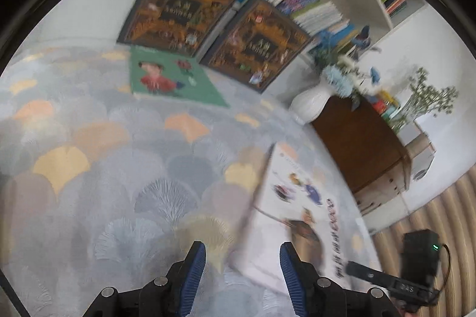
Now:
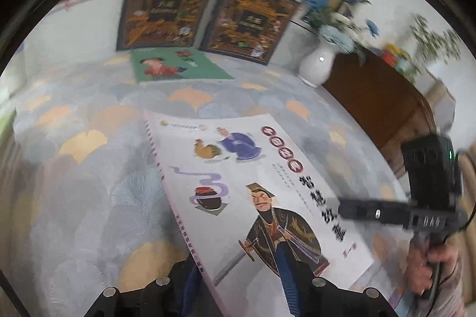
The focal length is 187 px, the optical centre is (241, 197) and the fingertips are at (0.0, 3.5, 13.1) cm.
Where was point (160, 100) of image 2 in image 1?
[154, 124]
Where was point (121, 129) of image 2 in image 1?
[107, 155]
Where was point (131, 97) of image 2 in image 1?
[122, 112]
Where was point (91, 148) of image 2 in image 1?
[71, 172]
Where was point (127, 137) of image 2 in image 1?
[114, 168]
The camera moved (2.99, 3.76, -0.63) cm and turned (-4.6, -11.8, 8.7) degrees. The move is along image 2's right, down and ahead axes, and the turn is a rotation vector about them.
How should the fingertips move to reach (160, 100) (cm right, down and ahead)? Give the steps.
Match in image 1: (154, 124)
Lens distortion: too large to triangulate
Depth by eye ≈ 19.4 cm
Right of the camera ≈ -10.0 cm
Down from the camera ≈ -12.1 cm
From the fingertips = (right, down, depth) - fingertips = (-10.0, -12.1, 19.4) - (0.0, 3.5, 13.1) = (-10.0, -15.6, 6.3) cm
Would the fingertips close on that exact spot? no
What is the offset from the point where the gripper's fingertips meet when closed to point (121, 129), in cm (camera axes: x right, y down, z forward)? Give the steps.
Match in image 1: (107, 155)
Lens distortion: too large to triangulate
Depth by eye ≈ 15.2 cm
Right of the camera ≈ -12.1 cm
Down from the camera ≈ -6.9 cm
From the fingertips = (right, down, depth) - fingertips = (-12.1, -6.9, 15.2) - (0.0, 3.5, 13.1) = (-12.1, -10.4, 2.1) cm
Would the fingertips close on that exact spot? no
